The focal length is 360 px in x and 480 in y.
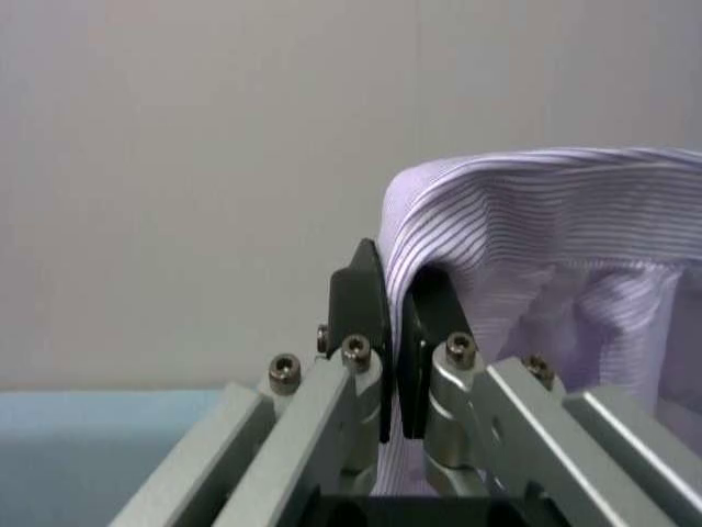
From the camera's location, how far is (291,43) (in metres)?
0.584

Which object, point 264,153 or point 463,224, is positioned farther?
point 264,153

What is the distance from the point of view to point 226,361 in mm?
703

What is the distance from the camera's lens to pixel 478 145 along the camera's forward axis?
594 millimetres

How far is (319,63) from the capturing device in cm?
58.7

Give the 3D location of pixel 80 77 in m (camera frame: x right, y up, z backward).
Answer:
(-0.467, 0.247, -0.618)

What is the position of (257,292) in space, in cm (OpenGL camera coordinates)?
(-17.1, -3.8, -67.2)

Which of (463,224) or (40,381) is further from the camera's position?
(40,381)

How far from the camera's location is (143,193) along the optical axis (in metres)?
0.651

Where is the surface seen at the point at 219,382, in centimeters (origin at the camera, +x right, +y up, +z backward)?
(-25.4, -17.3, -70.6)

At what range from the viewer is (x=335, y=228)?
2.100 feet

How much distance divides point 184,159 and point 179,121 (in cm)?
5.0

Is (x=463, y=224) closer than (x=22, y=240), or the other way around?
(x=463, y=224)

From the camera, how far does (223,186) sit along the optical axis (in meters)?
0.638

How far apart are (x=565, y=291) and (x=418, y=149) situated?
1.585 feet

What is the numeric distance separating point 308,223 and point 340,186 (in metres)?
0.076

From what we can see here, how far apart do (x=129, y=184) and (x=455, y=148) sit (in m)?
0.584

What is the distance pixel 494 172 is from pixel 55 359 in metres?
0.908

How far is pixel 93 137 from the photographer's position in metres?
0.637

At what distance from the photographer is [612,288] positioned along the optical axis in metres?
0.143

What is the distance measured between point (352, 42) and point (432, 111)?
0.156 meters
